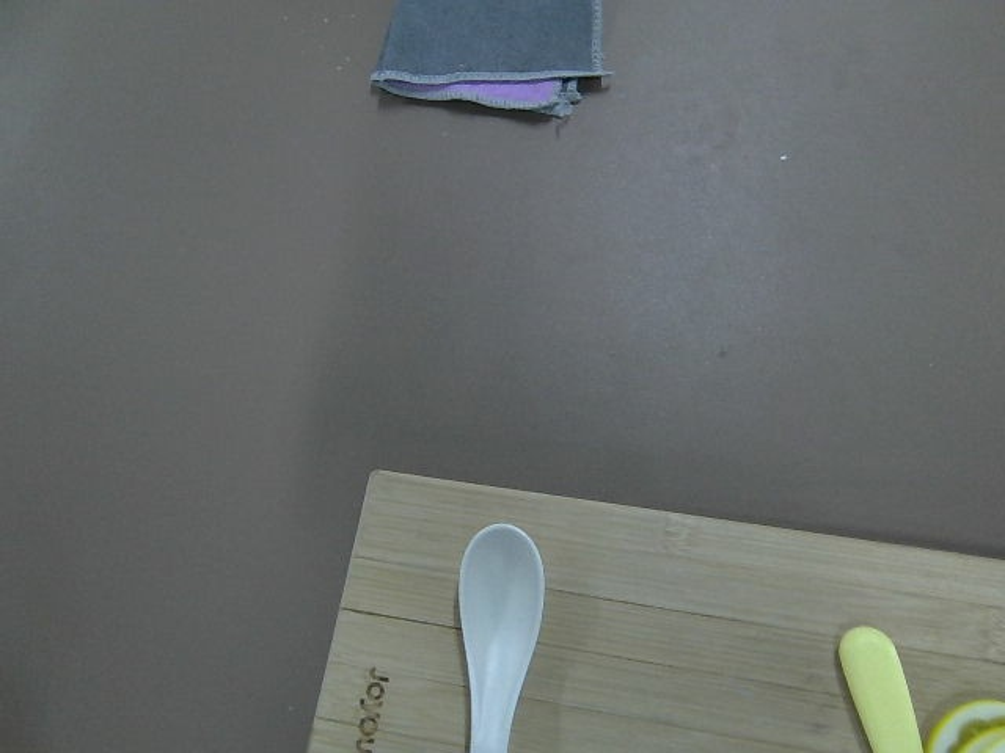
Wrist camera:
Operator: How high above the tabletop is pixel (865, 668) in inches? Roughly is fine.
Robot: approx. 1 inch
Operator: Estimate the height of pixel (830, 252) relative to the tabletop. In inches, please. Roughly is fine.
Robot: approx. 0 inches
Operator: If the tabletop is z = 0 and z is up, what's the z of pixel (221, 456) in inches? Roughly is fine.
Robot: approx. 0 inches
